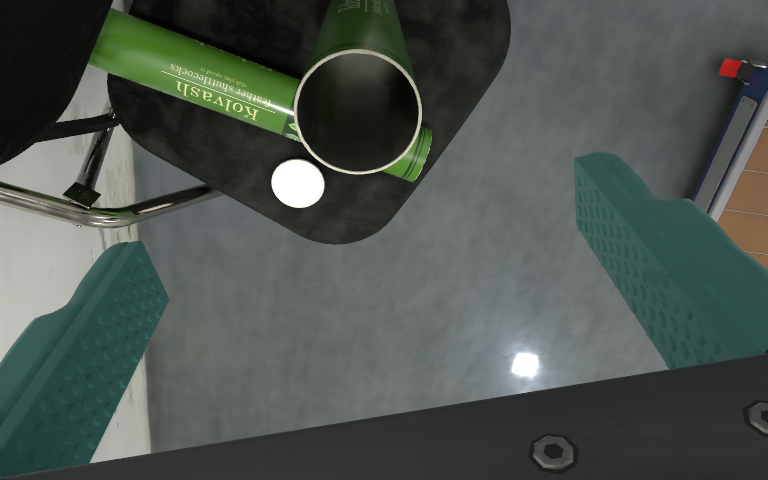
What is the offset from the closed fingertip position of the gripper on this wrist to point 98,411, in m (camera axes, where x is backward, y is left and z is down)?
(0.034, 0.052, 0.037)

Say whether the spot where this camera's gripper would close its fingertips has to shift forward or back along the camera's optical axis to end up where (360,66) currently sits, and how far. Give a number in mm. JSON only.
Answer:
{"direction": "forward", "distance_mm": 397}

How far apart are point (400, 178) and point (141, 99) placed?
13.60 inches

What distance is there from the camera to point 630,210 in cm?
11.7

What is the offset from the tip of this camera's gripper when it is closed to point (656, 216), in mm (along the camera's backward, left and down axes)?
(41, -58, -2)

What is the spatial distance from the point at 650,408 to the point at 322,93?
387 millimetres

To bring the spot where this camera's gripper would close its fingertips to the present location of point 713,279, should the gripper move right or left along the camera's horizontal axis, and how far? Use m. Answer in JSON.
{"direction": "right", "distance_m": 0.059}

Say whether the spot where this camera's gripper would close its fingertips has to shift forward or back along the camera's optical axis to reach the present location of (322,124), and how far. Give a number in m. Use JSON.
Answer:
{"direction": "forward", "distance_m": 0.221}

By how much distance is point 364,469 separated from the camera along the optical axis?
60mm

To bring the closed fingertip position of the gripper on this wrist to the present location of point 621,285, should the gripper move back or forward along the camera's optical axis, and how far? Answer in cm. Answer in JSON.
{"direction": "back", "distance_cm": 3.0}

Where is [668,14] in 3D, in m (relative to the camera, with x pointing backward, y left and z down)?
(-1.141, -0.553, -0.438)

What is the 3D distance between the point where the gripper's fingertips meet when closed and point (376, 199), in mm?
663

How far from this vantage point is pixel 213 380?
62.21 inches

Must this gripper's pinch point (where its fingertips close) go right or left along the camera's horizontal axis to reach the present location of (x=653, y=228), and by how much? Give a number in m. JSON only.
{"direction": "right", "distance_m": 0.057}

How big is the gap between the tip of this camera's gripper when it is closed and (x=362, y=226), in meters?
0.682

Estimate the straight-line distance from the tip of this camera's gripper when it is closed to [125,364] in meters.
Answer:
0.063

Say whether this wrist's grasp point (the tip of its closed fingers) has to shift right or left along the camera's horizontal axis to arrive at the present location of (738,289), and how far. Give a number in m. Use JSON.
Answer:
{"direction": "right", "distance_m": 0.061}

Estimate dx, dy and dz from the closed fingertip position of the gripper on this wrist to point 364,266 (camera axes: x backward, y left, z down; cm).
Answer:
(-125.9, 4.1, 6.6)

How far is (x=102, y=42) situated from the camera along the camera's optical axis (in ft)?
2.086

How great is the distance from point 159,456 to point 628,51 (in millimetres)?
1285
